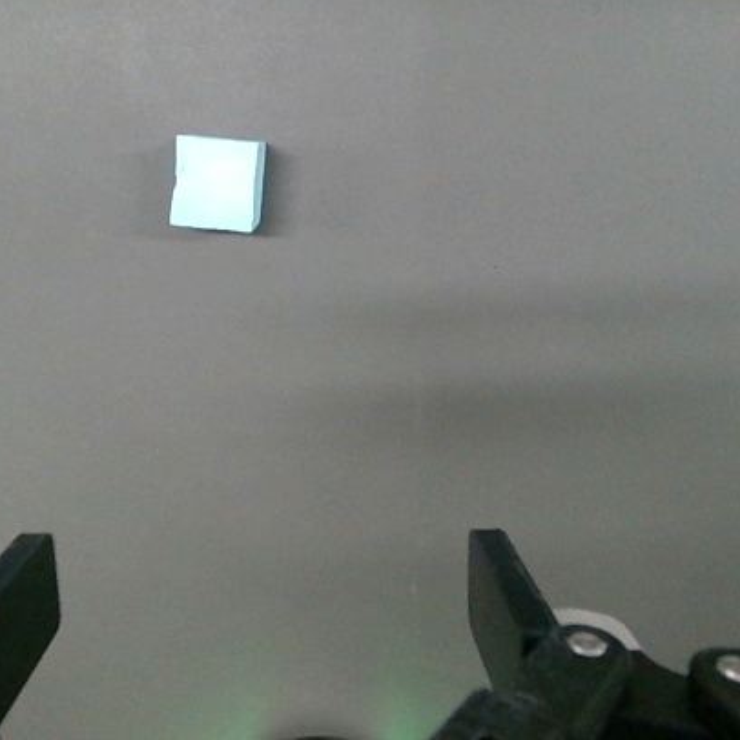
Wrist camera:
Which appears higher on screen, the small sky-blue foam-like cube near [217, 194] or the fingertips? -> the small sky-blue foam-like cube near [217, 194]
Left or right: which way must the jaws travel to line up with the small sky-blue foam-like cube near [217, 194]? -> left
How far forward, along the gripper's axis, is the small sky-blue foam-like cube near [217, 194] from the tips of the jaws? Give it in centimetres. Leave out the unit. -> 36.2
